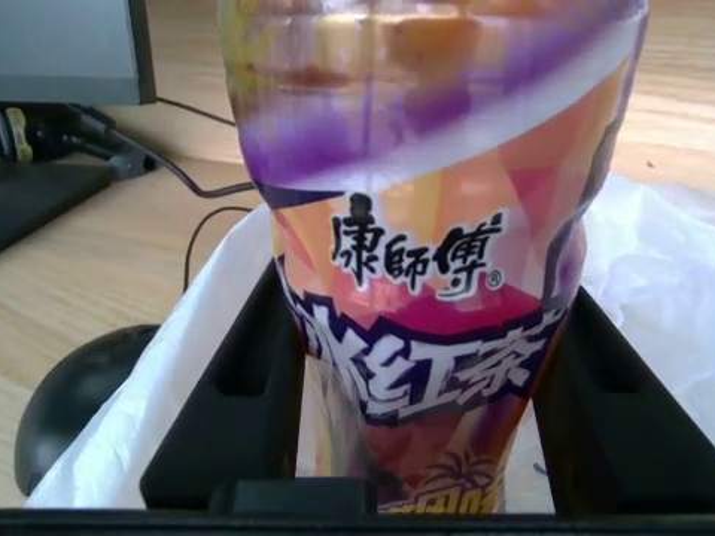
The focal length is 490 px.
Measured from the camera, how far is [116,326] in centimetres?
29.3

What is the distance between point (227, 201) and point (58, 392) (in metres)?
0.242

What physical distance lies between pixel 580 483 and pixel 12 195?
491mm

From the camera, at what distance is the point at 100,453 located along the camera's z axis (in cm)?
11.7

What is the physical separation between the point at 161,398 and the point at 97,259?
0.890 ft

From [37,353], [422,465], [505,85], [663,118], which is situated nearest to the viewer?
[505,85]

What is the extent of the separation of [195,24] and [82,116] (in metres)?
0.157

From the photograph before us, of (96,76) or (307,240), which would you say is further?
(96,76)

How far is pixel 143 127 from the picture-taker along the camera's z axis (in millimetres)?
513

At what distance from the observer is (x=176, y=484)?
68mm

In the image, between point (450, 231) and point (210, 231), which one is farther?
point (210, 231)

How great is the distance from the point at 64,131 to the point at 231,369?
0.522 m

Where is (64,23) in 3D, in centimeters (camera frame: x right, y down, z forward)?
(-17.4, -14.6, 29.9)

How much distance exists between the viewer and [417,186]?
61mm

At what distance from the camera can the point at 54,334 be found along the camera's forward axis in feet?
0.948

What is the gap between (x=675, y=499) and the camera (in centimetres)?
6.3

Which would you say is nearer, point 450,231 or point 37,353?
point 450,231

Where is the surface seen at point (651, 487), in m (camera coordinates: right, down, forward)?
(0.039, 0.029, 0.064)

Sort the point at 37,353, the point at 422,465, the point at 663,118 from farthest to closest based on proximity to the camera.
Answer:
the point at 663,118 → the point at 37,353 → the point at 422,465

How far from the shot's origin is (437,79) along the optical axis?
0.180 ft

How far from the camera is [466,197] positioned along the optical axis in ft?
0.203

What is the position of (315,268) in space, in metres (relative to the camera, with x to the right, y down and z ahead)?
(-0.006, 0.000, 0.074)

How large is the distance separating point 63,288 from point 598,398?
342mm
